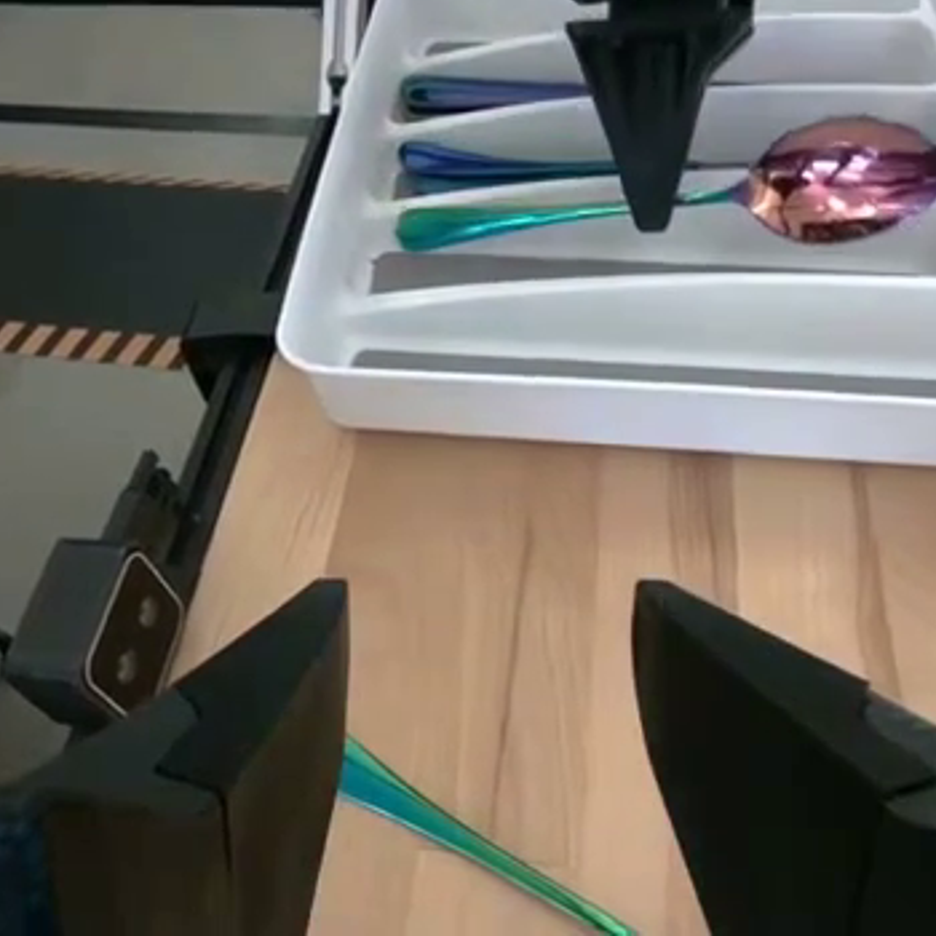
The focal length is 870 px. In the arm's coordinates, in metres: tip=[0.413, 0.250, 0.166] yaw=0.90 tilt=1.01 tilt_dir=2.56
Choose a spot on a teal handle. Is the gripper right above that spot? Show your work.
Teal handle: at (461, 830)
Spot straight below the gripper: (529, 882)
Error right in the picture ≈ -0.019 m
Error up in the picture ≈ 0.014 m
Picture right, in the arm's axes = (cos(yaw), sin(yaw)) = (cos(0.90), sin(0.90)) = (0.622, 0.783)
Picture up, in the arm's axes = (-sin(yaw), cos(yaw)) = (-0.783, 0.622)
Move = error right · picture right + error up · picture up = -0.019 · (0.622, 0.783) + 0.014 · (-0.783, 0.622) = (-0.023, -0.006) m
Goal = tip + move = (0.413, 0.250) + (-0.023, -0.006) = (0.390, 0.244) m
Distance to move = √((-0.023)² + (-0.006)²) = 0.024 m
Lined up (within 0.02 m)? 0.024 ≥ 0.02, so no
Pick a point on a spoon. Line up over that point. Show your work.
Spoon: at (857, 180)
Spot straight below the gripper: (529, 882)
Error right in the picture ≈ 0.144 m
Error up in the picture ≈ 0.233 m
Picture right, in the arm's axes = (cos(yaw), sin(yaw)) = (cos(0.90), sin(0.90)) = (0.622, 0.783)
Picture up, in the arm's axes = (-sin(yaw), cos(yaw)) = (-0.783, 0.622)
Move = error right · picture right + error up · picture up = 0.144 · (0.622, 0.783) + 0.233 · (-0.783, 0.622) = (-0.093, 0.258) m
Goal = tip + move = (0.413, 0.250) + (-0.093, 0.258) = (0.320, 0.508) m
Distance to move = √((-0.093)² + 0.258²) = 0.274 m
Lined up to begin with (within 0.02 m)? 0.274 ≥ 0.02, so no
